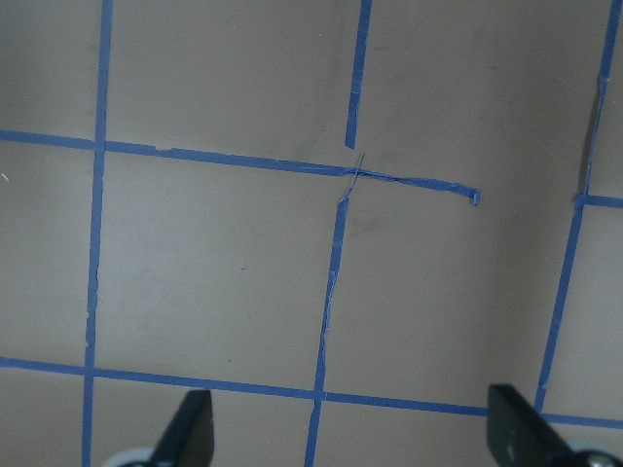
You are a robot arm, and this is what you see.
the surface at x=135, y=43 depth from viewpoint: 43 cm
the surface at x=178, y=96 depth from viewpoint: 44 cm
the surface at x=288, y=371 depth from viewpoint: 48 cm
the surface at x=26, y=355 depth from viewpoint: 48 cm
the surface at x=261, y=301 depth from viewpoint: 47 cm
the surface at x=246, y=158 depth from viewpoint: 45 cm
